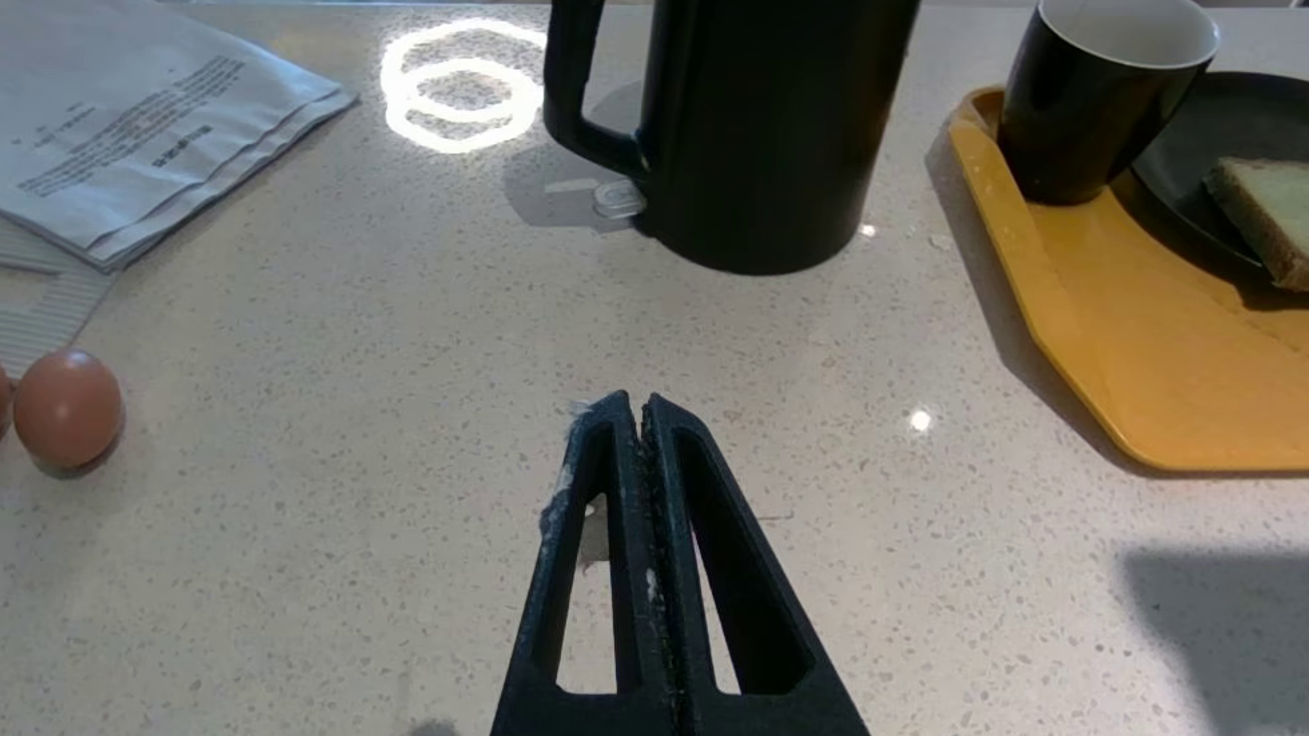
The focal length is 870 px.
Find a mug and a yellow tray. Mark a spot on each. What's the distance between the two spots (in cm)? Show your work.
Mug: pixel (1140, 38), depth ≈ 48.4 cm
Yellow tray: pixel (1224, 385), depth ≈ 44.2 cm
Gap in the image plane ≈ 19.9 cm
Depth gap = 48.4 - 44.2 = 4.2 cm
Distance = sqrt(gap in the image plane^2 + depth gap^2) = sqrt(19.9^2 + 4.2^2) = 20.3 cm
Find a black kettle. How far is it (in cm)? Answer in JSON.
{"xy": [778, 44], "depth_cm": 38.3}
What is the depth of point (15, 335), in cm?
44.3
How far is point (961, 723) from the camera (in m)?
0.345
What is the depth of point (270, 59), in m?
0.589
